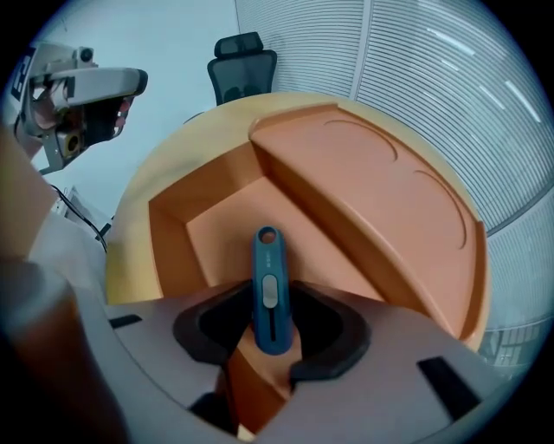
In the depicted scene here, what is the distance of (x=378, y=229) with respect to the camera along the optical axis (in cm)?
6.7

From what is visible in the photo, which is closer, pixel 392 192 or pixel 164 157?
pixel 392 192

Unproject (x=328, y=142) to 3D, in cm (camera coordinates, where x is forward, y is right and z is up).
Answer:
(10.5, 4.8, 6.9)

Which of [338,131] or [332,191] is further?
[338,131]

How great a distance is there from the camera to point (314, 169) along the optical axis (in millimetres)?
90

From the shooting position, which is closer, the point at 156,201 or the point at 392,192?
the point at 392,192

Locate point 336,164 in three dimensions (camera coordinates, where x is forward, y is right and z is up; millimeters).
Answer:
(92, 47, 42)

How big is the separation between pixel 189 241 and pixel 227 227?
0.161 ft

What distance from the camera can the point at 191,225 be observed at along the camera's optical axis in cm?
14.3

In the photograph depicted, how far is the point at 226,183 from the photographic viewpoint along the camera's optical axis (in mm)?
141

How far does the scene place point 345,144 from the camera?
10.4 centimetres

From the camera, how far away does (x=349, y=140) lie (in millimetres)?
107

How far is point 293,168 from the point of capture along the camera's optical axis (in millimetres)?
95

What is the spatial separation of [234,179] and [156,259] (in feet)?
0.363

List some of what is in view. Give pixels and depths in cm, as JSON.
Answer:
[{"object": "blue utility knife", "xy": [267, 285], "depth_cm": 9.5}]

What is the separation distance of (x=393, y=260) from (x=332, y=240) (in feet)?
0.204

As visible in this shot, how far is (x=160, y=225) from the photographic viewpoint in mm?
104

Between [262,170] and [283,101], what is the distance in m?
0.424
